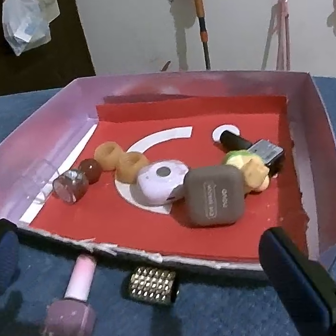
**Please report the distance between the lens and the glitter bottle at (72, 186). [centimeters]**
The glitter bottle at (72, 186) appears at a camera distance of 28.1 cm.

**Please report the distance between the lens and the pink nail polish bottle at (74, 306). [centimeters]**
The pink nail polish bottle at (74, 306) appears at a camera distance of 18.3 cm.

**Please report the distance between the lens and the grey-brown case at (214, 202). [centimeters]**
The grey-brown case at (214, 202) appears at a camera distance of 23.1 cm.

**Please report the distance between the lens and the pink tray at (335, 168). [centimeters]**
The pink tray at (335, 168) appears at a camera distance of 18.8 cm.

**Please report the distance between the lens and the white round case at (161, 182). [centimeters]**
The white round case at (161, 182) appears at a camera distance of 26.4 cm.

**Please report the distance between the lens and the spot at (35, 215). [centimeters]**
The spot at (35, 215) appears at a camera distance of 27.9 cm.

